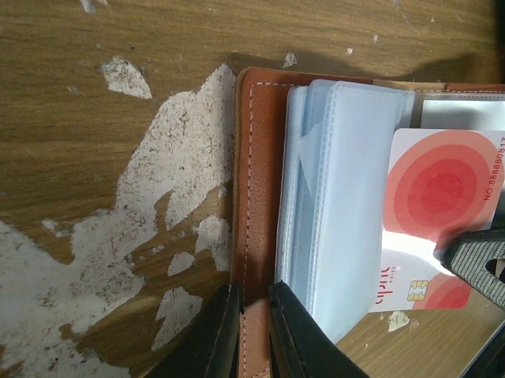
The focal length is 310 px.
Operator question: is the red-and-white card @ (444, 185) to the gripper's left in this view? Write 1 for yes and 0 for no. 0
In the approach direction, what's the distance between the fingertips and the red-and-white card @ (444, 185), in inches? About 1.6 in.
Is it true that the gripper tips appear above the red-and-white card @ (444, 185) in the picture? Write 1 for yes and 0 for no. 0.
